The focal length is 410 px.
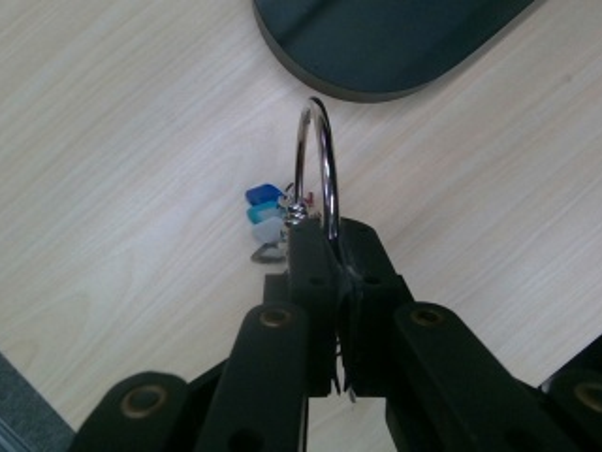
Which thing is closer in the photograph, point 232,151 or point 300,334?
point 300,334

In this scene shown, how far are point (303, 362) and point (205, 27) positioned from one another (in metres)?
0.252

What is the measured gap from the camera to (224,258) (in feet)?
0.881

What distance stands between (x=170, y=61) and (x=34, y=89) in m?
0.089

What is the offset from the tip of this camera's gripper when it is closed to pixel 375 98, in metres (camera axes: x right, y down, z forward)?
(0.039, -0.085, 0.138)

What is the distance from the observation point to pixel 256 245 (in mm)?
268

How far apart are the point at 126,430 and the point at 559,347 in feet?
1.021

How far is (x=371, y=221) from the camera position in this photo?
27.1cm

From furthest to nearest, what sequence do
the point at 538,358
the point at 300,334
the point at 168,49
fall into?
the point at 538,358 > the point at 168,49 > the point at 300,334

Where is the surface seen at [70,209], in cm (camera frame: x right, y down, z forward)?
(-15.1, -1.0, 26.2)

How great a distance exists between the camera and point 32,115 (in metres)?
0.256

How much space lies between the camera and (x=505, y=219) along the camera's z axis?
10.81 inches

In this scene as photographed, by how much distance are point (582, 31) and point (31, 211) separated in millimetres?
377

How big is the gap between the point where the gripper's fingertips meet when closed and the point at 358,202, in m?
0.161

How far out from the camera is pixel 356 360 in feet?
0.271

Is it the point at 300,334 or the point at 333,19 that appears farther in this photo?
the point at 333,19

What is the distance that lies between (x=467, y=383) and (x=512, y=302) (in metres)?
0.254

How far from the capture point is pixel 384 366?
8.3 cm

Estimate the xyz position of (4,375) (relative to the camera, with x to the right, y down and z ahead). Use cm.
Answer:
(-68.6, 34.7, 91.9)

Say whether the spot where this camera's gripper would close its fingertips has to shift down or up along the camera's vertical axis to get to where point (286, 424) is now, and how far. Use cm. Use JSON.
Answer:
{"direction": "down", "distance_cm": 1.7}

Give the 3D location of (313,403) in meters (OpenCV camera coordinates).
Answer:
(0.008, 0.122, 0.279)

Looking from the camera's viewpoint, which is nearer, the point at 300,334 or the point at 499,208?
the point at 300,334

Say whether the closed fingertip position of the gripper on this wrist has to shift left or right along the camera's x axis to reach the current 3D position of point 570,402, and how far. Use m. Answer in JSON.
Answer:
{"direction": "right", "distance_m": 0.030}

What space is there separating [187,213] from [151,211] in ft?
0.076

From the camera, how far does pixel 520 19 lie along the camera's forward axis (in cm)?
26.6

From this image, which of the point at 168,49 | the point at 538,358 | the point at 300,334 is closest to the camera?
the point at 300,334

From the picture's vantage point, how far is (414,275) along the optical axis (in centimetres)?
27.5
